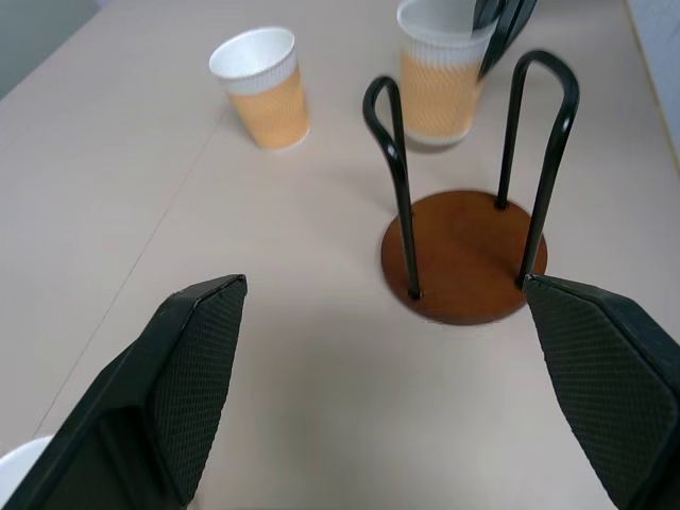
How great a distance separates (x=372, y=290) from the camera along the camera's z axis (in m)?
0.284

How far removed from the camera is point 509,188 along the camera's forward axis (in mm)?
306

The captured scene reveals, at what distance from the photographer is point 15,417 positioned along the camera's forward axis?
0.292 m

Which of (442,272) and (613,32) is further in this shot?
(613,32)

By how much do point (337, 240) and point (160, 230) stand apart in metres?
0.164

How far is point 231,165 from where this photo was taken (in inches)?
15.58

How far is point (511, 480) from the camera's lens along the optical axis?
0.635 ft

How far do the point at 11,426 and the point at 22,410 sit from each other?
1.1 cm

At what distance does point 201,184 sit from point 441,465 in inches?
12.14

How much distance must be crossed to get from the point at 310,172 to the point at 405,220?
17.6 centimetres

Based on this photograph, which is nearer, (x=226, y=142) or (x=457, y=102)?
(x=457, y=102)

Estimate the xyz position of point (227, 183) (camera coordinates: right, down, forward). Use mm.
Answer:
(-102, -67, 382)

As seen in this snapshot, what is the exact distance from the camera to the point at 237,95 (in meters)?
0.347

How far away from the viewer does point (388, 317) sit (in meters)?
0.271

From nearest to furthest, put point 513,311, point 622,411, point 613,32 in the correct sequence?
point 622,411 → point 513,311 → point 613,32

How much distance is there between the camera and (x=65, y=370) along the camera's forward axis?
306 millimetres

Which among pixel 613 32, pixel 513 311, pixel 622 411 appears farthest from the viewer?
pixel 613 32

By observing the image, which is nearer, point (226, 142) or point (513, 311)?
point (513, 311)

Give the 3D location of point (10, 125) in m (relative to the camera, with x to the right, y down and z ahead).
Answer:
(-0.448, -0.178, 0.561)

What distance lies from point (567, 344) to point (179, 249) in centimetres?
32.1

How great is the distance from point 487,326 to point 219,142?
0.311 meters

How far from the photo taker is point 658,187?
0.281 metres

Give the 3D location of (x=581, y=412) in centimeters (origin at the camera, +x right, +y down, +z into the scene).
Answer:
(4.7, 3.0, 8.0)
